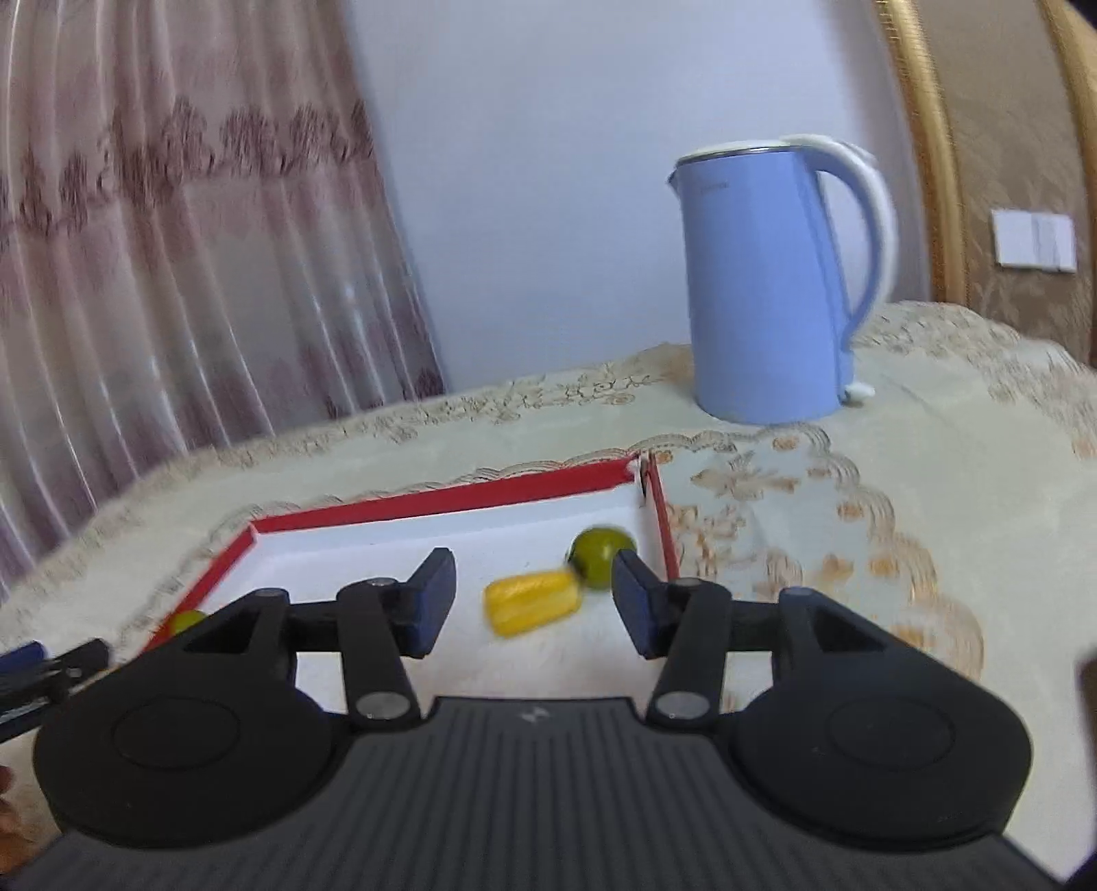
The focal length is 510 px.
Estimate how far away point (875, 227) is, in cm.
29.4
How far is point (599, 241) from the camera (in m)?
1.079
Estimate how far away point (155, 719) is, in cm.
4.3
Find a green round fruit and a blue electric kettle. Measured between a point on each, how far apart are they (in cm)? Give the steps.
Green round fruit: pixel (592, 552), depth ~ 25.4 cm
Blue electric kettle: pixel (775, 323), depth ~ 36.8 cm
Offset across the image ~ 22.0 cm
Depth offset = 36.8 - 25.4 = 11.4 cm
Total distance = sqrt(offset across the image**2 + depth offset**2) = sqrt(22.0**2 + 11.4**2) = 24.8 cm
